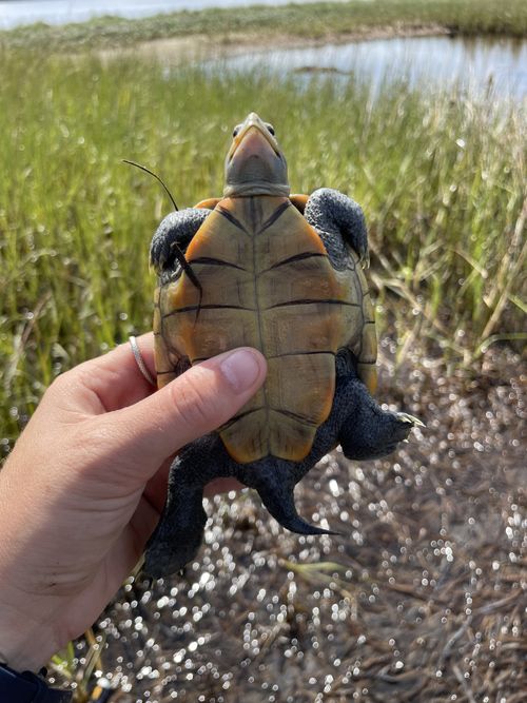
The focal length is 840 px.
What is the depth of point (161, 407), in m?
0.26
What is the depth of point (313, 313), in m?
0.27
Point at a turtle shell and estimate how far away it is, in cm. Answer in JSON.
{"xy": [268, 318], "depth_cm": 26.8}
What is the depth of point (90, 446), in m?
0.26
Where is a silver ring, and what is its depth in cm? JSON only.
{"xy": [140, 360], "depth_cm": 34.9}
